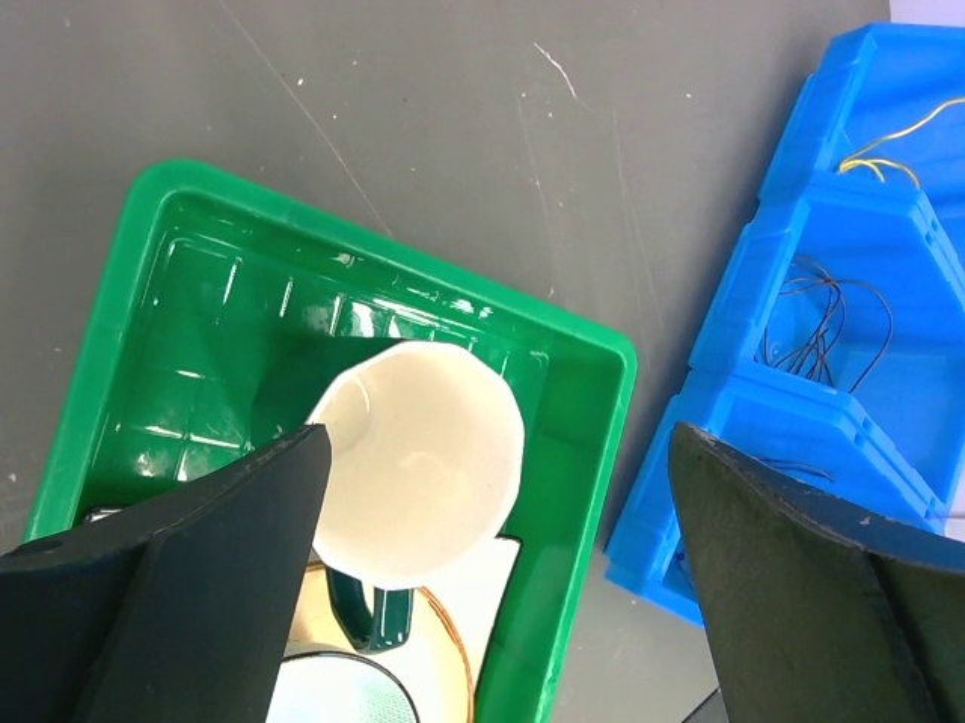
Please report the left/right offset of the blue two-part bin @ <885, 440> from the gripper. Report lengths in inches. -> 10.1 inches right to line up with the blue two-part bin @ <885, 440>.
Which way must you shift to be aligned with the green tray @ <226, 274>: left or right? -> Left.
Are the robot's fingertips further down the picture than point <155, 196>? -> Yes.
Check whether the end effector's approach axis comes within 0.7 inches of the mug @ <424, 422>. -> no
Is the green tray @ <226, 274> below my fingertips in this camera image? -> No.
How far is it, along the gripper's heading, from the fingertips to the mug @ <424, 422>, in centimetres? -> Approximately 3.0 centimetres.
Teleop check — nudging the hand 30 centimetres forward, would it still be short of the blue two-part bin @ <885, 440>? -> no
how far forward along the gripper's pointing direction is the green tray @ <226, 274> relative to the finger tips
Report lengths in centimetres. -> 11.5 centimetres more.
